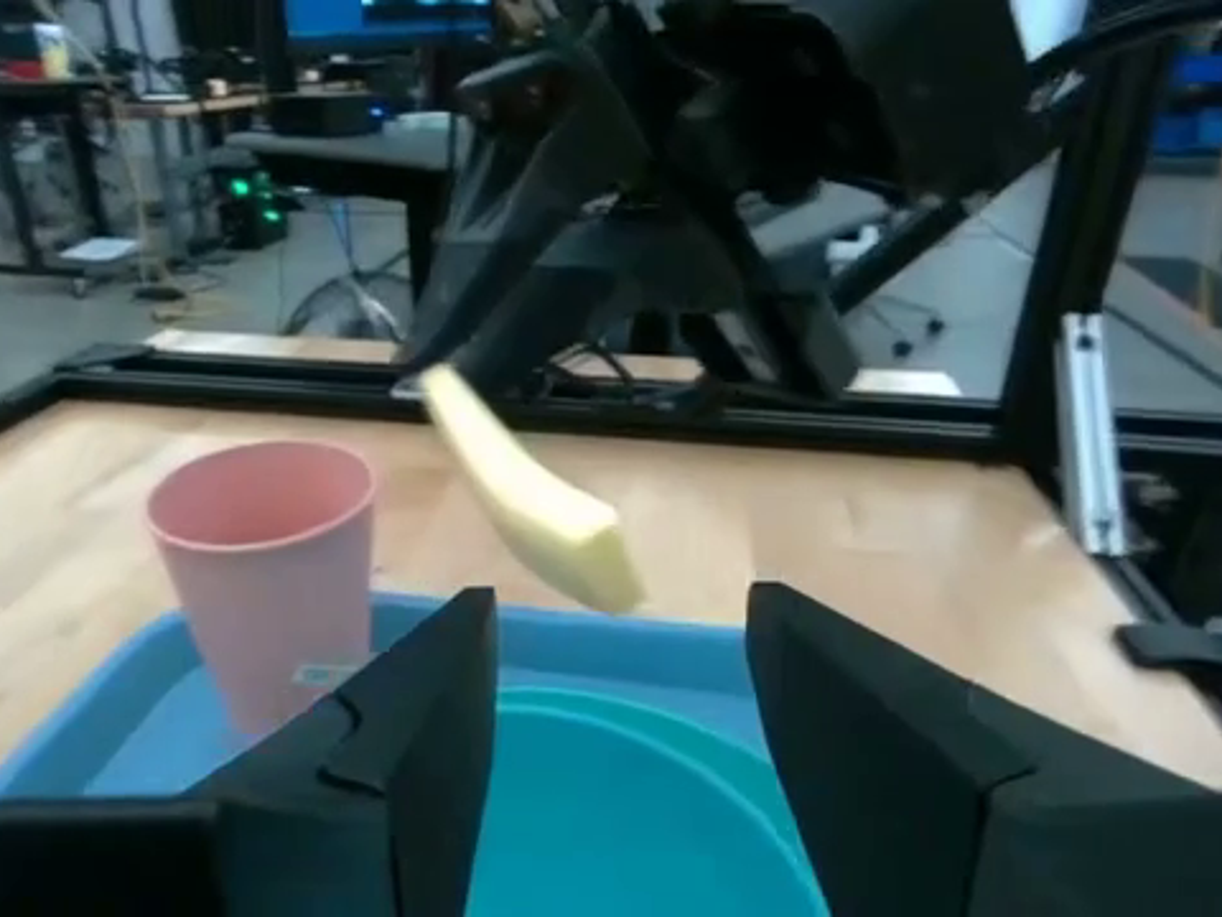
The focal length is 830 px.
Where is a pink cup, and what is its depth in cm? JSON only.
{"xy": [263, 508], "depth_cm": 33.9}
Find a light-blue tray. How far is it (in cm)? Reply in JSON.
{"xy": [133, 739], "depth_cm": 33.6}
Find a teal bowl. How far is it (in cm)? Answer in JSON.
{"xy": [637, 824], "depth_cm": 21.7}
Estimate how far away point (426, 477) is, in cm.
54.6
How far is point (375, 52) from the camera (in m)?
1.064
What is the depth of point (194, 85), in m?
4.350
